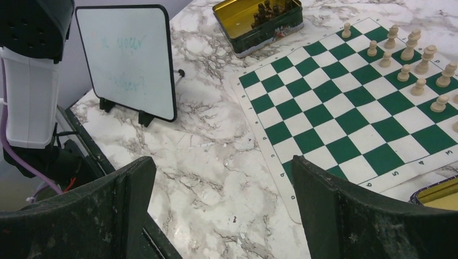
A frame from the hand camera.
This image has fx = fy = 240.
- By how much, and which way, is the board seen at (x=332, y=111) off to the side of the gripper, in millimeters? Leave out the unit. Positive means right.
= 178
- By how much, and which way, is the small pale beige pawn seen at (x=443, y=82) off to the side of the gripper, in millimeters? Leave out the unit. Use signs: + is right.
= 328
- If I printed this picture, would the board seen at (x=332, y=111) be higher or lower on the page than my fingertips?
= higher
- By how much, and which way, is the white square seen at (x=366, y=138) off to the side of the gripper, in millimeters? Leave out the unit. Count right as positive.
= 210
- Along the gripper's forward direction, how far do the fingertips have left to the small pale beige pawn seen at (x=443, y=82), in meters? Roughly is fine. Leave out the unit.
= 0.20
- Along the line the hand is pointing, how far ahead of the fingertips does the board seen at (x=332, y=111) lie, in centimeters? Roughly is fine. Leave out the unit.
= 19
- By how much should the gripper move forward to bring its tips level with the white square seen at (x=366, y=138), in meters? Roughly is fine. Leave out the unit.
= 0.13
